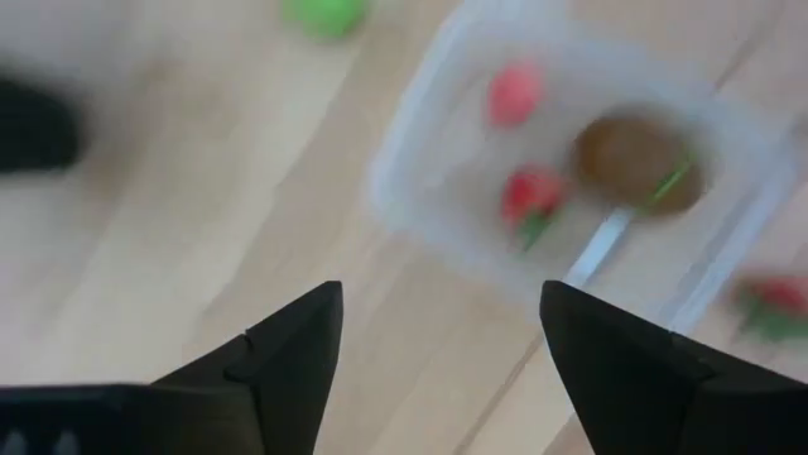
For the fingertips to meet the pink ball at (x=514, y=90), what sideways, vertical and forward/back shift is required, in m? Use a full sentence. To land the fingertips on the pink ball at (x=514, y=90), translate the gripper 0.049 metres to the right, 0.052 metres up and 0.144 metres forward.
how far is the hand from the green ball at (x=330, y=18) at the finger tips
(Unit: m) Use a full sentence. Right now, the green ball at (x=330, y=18) is 0.188 metres from the gripper tips.
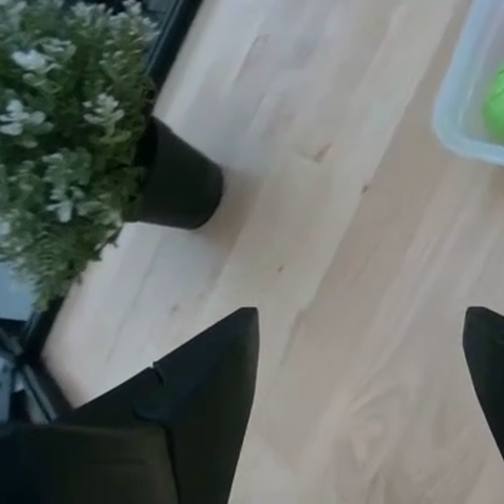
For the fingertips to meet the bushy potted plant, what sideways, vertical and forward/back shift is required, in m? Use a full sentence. To land the fingertips on the bushy potted plant, translate the gripper 0.178 metres to the left, 0.024 metres up and 0.164 metres forward.
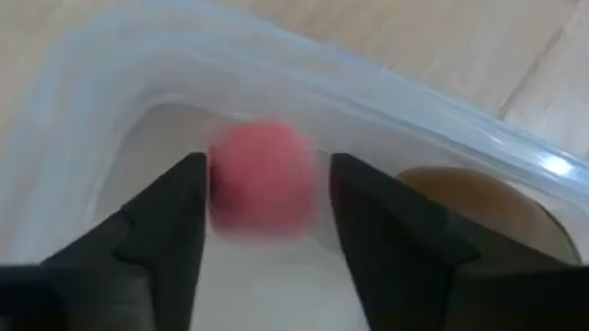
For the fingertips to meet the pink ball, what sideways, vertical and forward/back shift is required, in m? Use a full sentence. To land the fingertips on the pink ball, translate the gripper 0.003 metres to the left, 0.007 metres up and 0.002 metres back.
